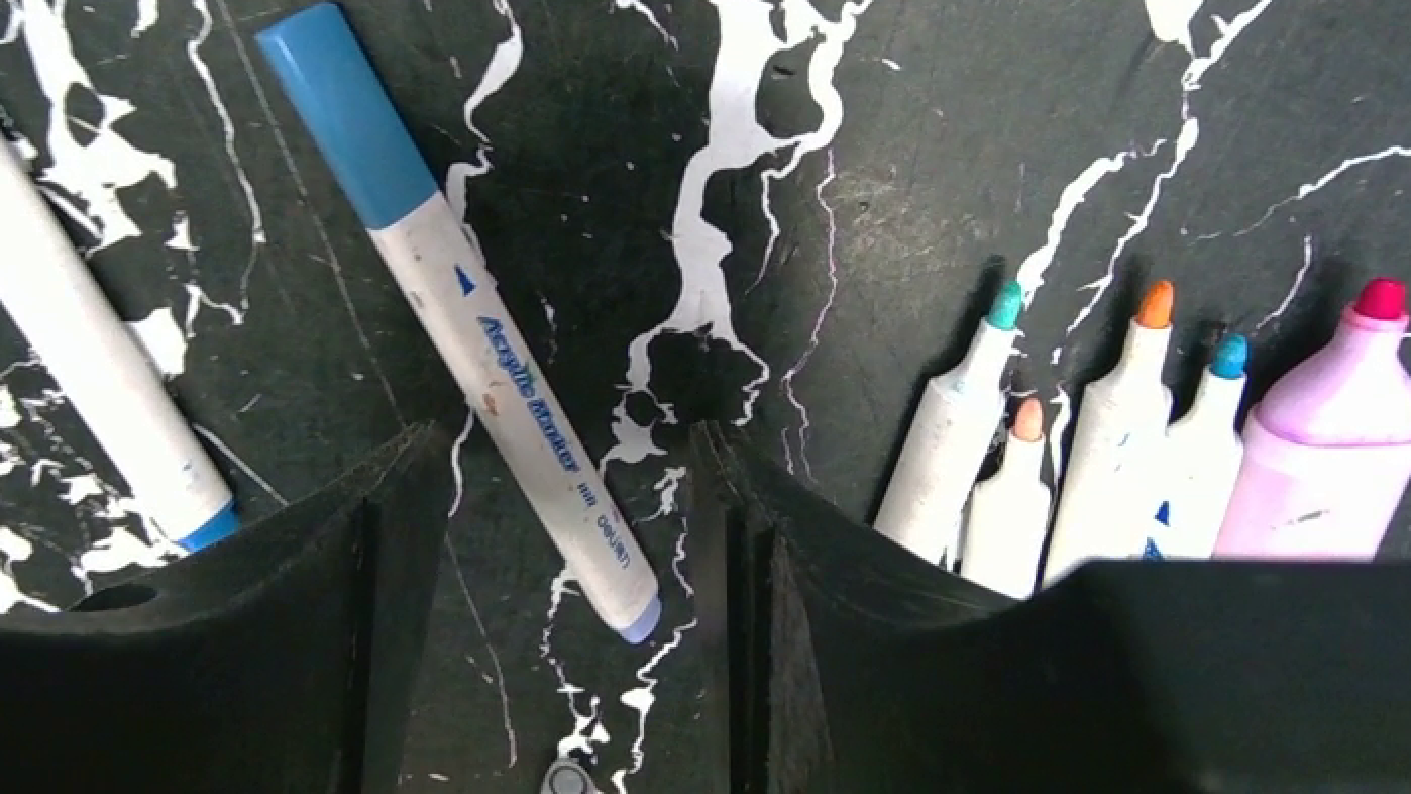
What would you say the width of the blue cap at (326, 71) is? Roughly is fine.
1 cm or so.

Estimate the physical length of the blue cap at (326, 71) from the picture. Roughly is fine.
Best guess, 3 cm.

Estimate the distance between the camera and the blue cap at (326, 71). Roughly is fine.
Approximately 12 cm.

Compute the depth of the thick pink marker in camera coordinates. Roughly is fine.
Close to 13 cm.

